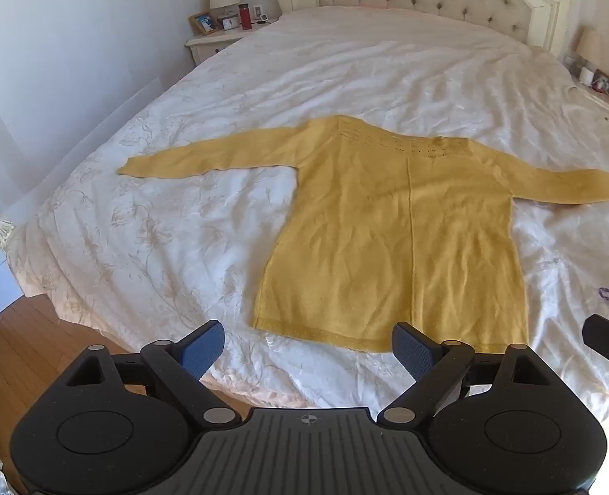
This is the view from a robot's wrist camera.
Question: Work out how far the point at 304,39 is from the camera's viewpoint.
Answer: Depth: 40.7 in.

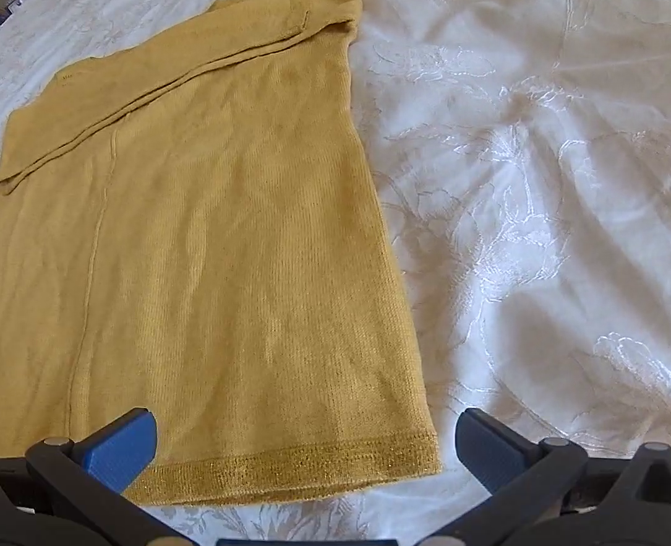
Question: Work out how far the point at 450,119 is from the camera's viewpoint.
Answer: Depth: 9.4 in.

